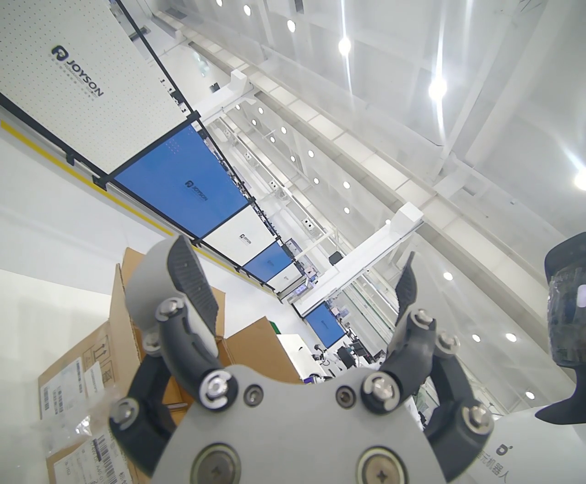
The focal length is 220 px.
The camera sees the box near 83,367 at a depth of 10.7 in.
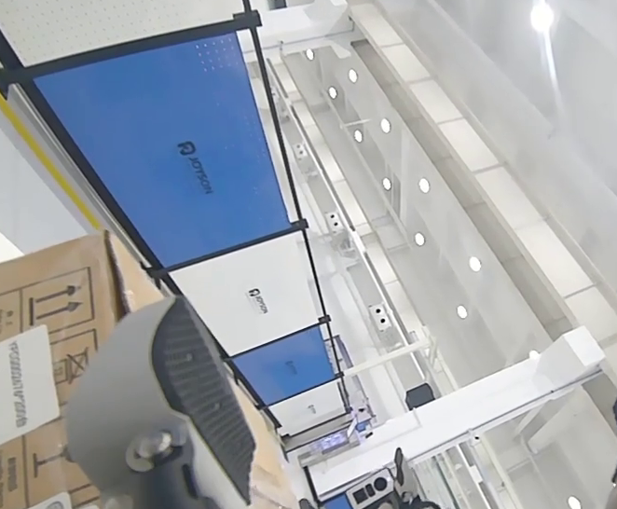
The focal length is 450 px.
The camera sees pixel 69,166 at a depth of 105.2 in.
